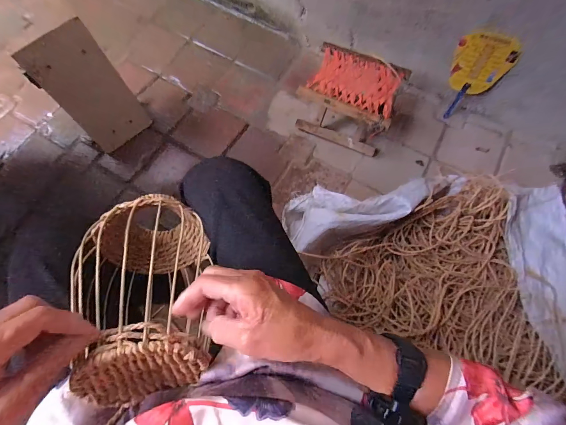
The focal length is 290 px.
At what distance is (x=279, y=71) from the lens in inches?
42.73

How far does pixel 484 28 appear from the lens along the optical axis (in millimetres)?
807

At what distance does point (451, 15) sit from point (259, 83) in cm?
62.6

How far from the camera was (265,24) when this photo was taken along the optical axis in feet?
3.830

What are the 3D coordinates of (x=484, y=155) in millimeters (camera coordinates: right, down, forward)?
(709, -201, 1021)

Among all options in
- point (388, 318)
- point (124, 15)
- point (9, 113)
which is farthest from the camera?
point (124, 15)

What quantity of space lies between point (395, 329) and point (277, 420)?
55.5 cm

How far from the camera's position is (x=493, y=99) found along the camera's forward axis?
972mm

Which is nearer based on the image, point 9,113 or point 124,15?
point 9,113

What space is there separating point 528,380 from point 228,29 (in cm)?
146.4

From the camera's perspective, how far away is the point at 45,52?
2.397ft

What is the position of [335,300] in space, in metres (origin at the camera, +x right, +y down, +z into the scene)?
(0.140, 0.236, 0.779)

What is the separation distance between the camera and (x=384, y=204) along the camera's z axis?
747 millimetres

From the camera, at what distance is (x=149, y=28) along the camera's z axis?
116.2cm

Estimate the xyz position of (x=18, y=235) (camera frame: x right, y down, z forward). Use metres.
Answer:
(-0.833, 0.074, 0.913)

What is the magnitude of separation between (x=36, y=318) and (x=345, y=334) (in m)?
0.239

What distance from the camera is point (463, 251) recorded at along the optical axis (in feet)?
2.655

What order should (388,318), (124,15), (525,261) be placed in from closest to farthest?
1. (388,318)
2. (525,261)
3. (124,15)

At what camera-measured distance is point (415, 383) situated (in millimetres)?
256

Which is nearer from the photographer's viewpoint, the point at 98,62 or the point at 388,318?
the point at 388,318

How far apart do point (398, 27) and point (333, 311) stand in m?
0.895

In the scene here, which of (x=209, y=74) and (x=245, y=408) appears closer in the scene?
(x=245, y=408)

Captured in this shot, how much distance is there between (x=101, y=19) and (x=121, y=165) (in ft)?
2.242
